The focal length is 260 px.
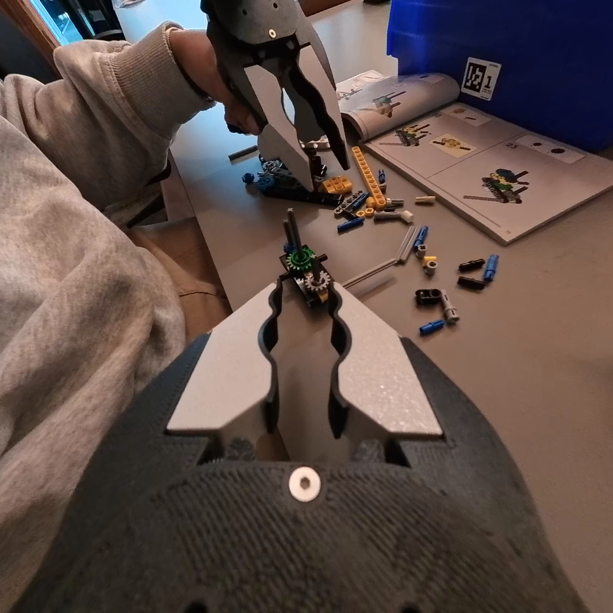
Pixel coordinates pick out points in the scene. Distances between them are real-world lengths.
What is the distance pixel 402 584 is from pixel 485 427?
0.04m

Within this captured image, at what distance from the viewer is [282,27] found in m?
0.21

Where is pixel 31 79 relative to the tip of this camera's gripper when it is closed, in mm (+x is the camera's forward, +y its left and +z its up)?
(104, 274, 212)

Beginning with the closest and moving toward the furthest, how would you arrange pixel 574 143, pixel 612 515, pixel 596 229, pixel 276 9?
pixel 612 515, pixel 596 229, pixel 276 9, pixel 574 143

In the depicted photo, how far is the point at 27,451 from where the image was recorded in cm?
12.0

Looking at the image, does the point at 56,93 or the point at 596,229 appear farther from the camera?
the point at 56,93

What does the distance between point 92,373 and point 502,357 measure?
236 millimetres

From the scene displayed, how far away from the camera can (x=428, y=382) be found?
0.08 metres

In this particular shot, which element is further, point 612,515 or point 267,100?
point 267,100

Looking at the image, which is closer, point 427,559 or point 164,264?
point 427,559

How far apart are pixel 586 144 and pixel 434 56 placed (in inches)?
7.64

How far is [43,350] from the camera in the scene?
0.13m

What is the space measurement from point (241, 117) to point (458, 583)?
321mm

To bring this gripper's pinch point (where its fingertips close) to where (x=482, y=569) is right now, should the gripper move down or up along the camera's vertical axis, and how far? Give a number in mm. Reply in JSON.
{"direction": "down", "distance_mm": 55}

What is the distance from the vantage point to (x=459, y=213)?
0.21 metres

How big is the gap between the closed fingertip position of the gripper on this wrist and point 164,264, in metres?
0.20

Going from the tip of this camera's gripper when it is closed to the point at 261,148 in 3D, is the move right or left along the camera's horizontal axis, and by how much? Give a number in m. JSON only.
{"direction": "left", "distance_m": 0.045}

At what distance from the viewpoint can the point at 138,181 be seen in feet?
1.05

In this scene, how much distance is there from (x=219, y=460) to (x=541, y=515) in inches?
5.65

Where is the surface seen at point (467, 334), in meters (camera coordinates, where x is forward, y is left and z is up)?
(0.160, -0.100, -0.017)

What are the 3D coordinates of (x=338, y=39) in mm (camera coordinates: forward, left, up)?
(512, -63, 532)

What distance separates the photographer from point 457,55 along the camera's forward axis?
0.907 ft

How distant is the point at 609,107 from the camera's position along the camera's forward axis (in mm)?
198

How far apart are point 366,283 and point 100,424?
0.605 feet

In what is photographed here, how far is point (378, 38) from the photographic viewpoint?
477mm

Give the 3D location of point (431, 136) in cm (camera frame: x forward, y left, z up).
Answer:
(27.3, -13.3, 18.1)

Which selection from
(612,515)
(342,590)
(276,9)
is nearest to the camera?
(342,590)
